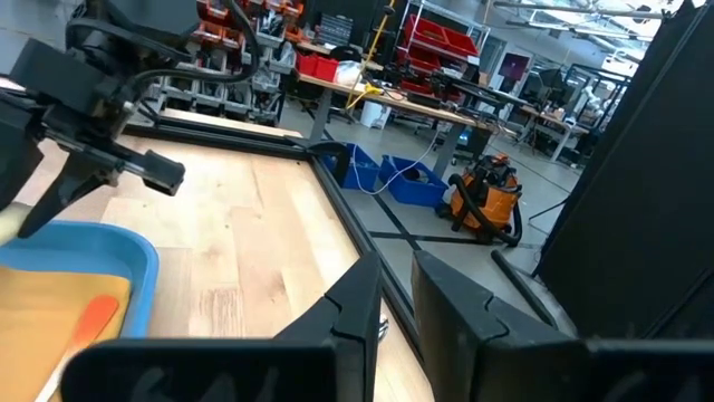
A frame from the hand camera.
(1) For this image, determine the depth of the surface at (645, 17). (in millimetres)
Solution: about 4255 millimetres
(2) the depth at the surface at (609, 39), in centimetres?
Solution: about 470 centimetres
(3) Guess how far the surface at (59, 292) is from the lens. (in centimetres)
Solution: about 28 centimetres
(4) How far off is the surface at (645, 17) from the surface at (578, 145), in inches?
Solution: about 64 inches
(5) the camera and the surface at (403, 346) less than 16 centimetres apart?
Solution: no
